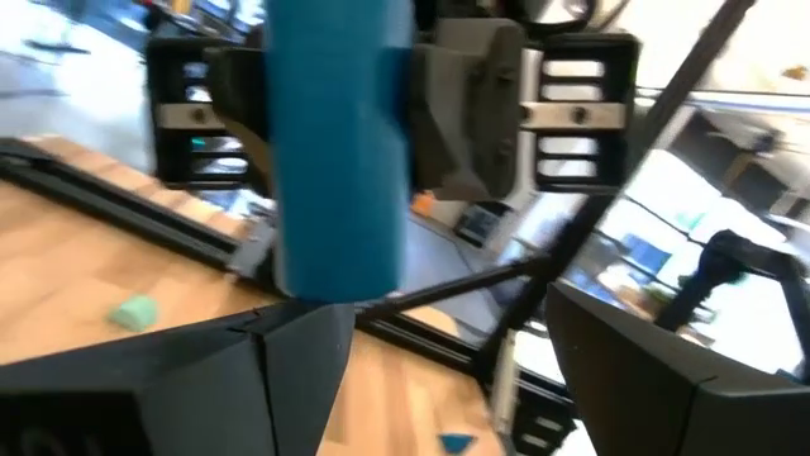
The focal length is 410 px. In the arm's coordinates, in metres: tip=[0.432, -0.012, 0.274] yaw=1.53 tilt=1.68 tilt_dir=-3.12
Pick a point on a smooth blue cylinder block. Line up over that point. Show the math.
Smooth blue cylinder block: pixel (342, 39)
Where the gripper would land: below the image
Error right in the image ≈ -0.049 m
Error up in the image ≈ -0.024 m, ignoring height (the point only appears above the landing spot because of the viewpoint)
Image right, in the arm's axes = (cos(yaw), sin(yaw)) = (cos(1.53), sin(1.53)) = (0.041, 0.999)
Image up, in the arm's axes = (-sin(yaw), cos(yaw)) = (-0.999, 0.041)
Move = error right × image right + error up × image up = -0.049 × (0.041, 0.999) + (-0.024) × (-0.999, 0.041) = (0.022, -0.050) m
Target = tip + move = (0.432, -0.012) + (0.022, -0.050) = (0.454, -0.062) m
Distance to move = √(0.022² + (-0.050)²) = 0.055 m
Lined up to begin with (within 0.02 m)? 0.055 ≥ 0.02, so no
